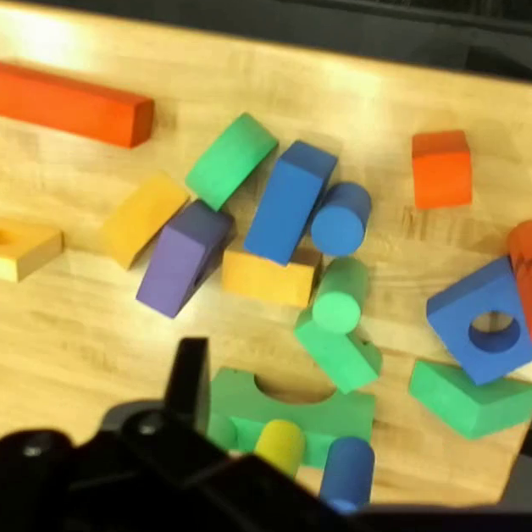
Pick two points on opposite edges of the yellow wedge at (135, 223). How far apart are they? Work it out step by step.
Actual size: about 8.7 cm
Endpoints: (108, 255), (173, 180)
Size in the image = sqrt((173 - 108)^2 + (255 - 180)^2) = 99 px
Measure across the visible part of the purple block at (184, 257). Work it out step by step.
Actual size: about 9.5 cm
Endpoints: (158, 311), (209, 208)
Size in the image = sqrt((209 - 158)^2 + (311 - 208)^2) = 115 px
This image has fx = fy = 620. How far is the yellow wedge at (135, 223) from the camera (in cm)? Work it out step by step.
Distance from the camera = focal length * actual size / size in the image = 620 * 8.7 / 99 = 54.5 cm
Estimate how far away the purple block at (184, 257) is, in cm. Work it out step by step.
Distance from the camera = focal length * actual size / size in the image = 620 * 9.5 / 115 = 51.2 cm
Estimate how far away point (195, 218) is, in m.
0.501
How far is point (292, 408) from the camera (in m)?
0.546
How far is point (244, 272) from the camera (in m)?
0.510
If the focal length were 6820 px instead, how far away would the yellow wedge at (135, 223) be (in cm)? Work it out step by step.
Distance from the camera = focal length * actual size / size in the image = 6820 * 8.7 / 99 = 599.3 cm
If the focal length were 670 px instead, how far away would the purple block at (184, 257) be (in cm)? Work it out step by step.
Distance from the camera = focal length * actual size / size in the image = 670 * 9.5 / 115 = 55.3 cm
